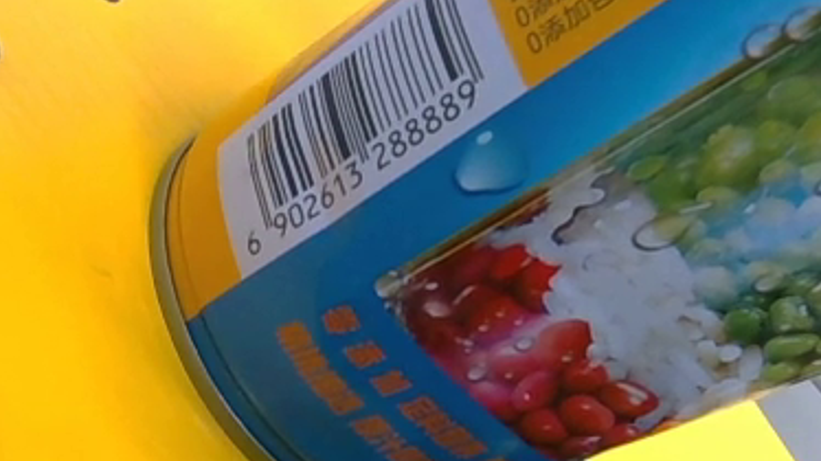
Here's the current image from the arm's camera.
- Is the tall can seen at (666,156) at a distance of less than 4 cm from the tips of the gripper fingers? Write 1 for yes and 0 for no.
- 0
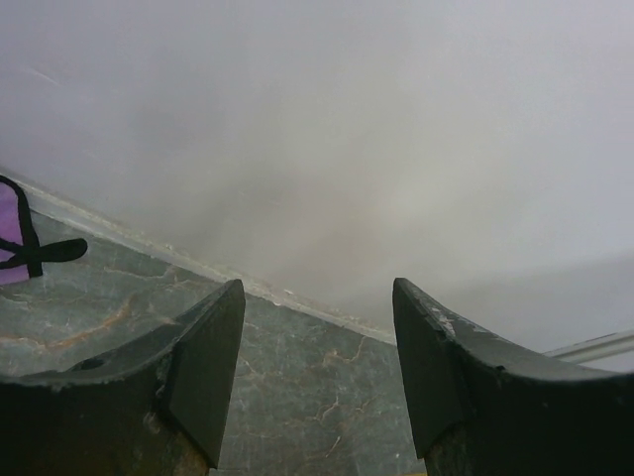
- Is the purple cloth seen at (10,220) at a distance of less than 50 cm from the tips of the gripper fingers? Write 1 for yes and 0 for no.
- 1
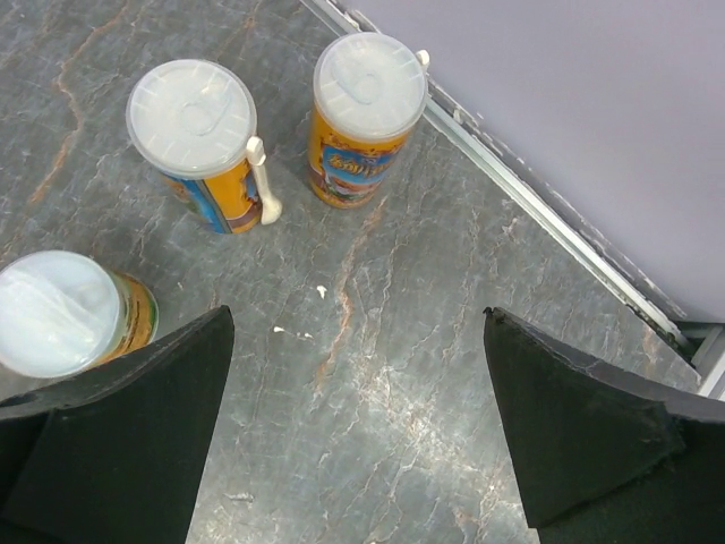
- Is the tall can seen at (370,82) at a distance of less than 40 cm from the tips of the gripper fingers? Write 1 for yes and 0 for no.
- 1
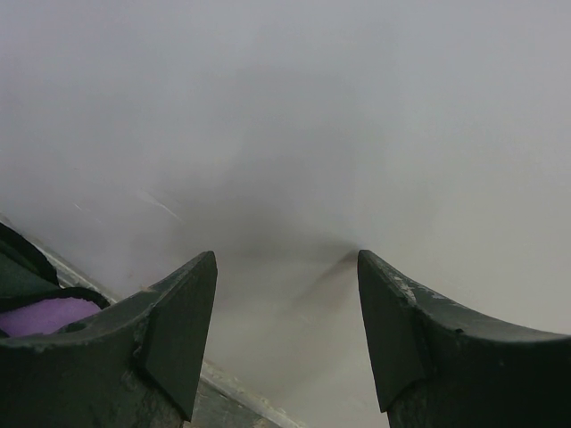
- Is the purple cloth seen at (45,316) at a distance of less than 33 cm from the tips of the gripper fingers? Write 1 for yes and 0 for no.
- 1
